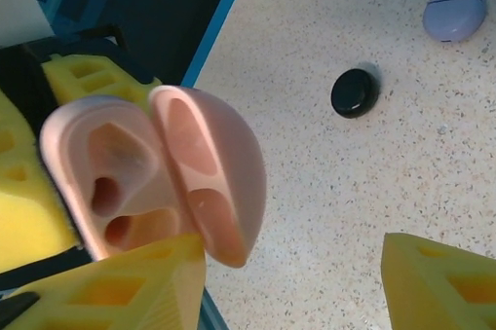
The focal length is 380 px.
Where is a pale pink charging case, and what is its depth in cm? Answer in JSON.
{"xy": [139, 179], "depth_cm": 8.8}
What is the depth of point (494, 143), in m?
0.270
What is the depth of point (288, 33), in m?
0.503
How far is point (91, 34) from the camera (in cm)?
16.0
